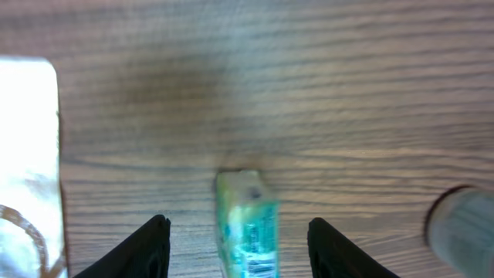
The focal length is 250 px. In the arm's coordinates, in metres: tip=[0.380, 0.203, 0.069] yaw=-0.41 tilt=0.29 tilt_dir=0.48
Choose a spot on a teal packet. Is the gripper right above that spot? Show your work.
Teal packet: at (248, 203)
Spot straight below the gripper: (232, 194)
Gap right in the image ≈ 0.007 m
Gap up in the image ≈ -0.003 m
Image right, in the arm's axes = (cos(yaw), sin(yaw)) = (cos(-0.41), sin(-0.41)) = (0.917, -0.399)
Image up, in the arm's axes = (-sin(yaw), cos(yaw)) = (0.399, 0.917)
Move = gap right × image right + gap up × image up = 0.007 × (0.917, -0.399) + (-0.003) × (0.399, 0.917) = (0.005, -0.006) m
Goal = tip + move = (0.380, 0.203) + (0.005, -0.006) = (0.385, 0.197) m
Length of the move = √(0.005² + (-0.006)²) = 0.008 m
Lined up (within 0.02 m)? 0.008 < 0.02, so yes
